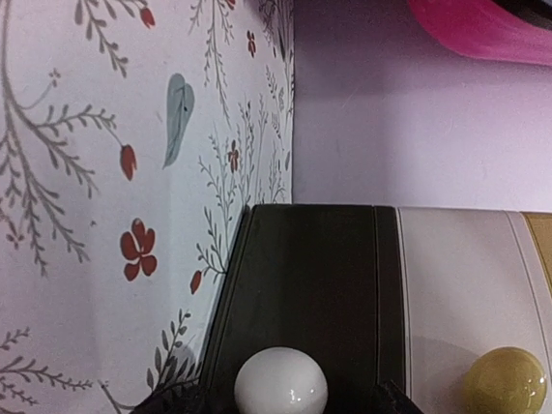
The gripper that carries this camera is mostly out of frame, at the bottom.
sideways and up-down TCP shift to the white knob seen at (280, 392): Left by 0 cm / up by 1 cm
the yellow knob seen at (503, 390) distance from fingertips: 7 cm
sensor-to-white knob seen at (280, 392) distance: 9 cm
